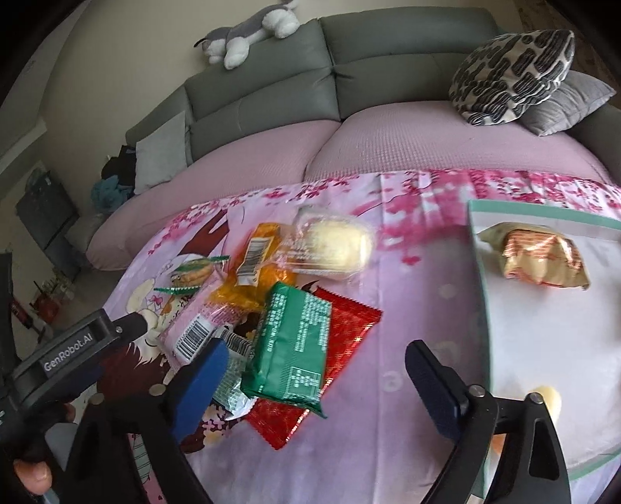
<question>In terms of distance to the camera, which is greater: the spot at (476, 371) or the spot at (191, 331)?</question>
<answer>spot at (191, 331)</answer>
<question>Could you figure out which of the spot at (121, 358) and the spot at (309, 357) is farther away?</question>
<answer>spot at (121, 358)</answer>
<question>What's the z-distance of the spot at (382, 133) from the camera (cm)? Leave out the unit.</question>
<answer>41.1</answer>
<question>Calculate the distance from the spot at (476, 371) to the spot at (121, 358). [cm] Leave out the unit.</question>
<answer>36.6</answer>
